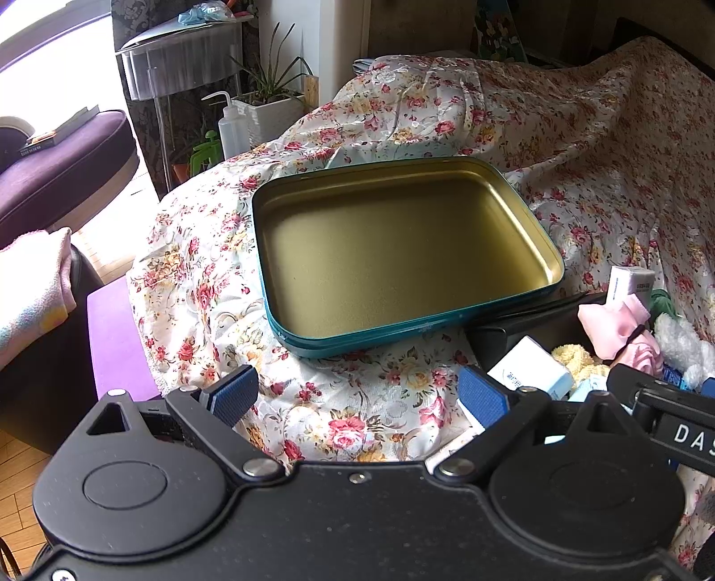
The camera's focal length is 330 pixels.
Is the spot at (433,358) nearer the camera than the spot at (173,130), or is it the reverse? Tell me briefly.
Looks like the spot at (433,358).
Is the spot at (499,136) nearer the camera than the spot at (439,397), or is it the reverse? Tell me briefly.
Looks like the spot at (439,397).
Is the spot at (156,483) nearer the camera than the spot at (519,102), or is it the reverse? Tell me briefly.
Looks like the spot at (156,483).
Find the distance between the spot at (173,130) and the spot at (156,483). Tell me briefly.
It comes to 118.2 cm.
